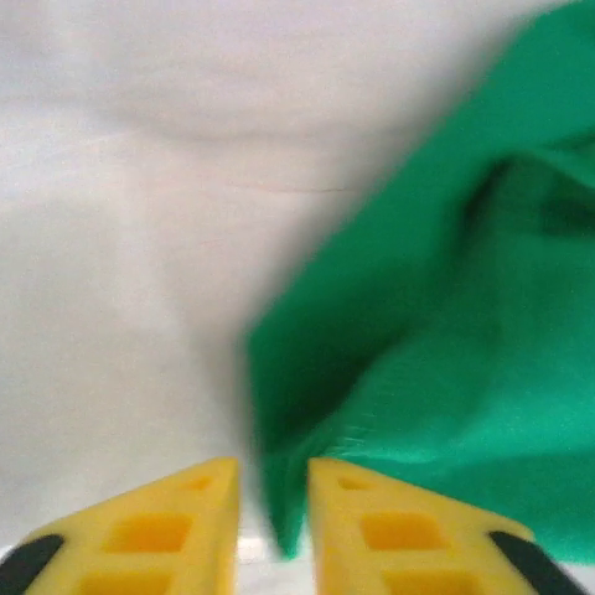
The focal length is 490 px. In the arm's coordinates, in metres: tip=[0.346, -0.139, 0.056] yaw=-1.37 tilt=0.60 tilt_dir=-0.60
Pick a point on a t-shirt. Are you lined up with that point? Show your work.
T-shirt: pixel (500, 322)
Where the gripper would land if lowered straight down: (214, 433)
Error right in the picture ≈ 0.068 m
Error up in the picture ≈ 0.027 m
Picture right, in the arm's axes = (cos(yaw), sin(yaw)) = (cos(-1.37), sin(-1.37)) = (0.199, -0.980)
Picture up, in the arm's axes = (-sin(yaw), cos(yaw)) = (0.980, 0.199)
Move = error right * picture right + error up * picture up = 0.068 * (0.199, -0.980) + 0.027 * (0.980, 0.199) = (0.040, -0.061) m
New position = tip + move = (0.346, -0.139) + (0.040, -0.061) = (0.386, -0.200) m
Length of the move = sqrt(0.040^2 + (-0.061)^2) = 0.073 m
Lined up (within 0.02 m)? 0.073 >= 0.02, so no
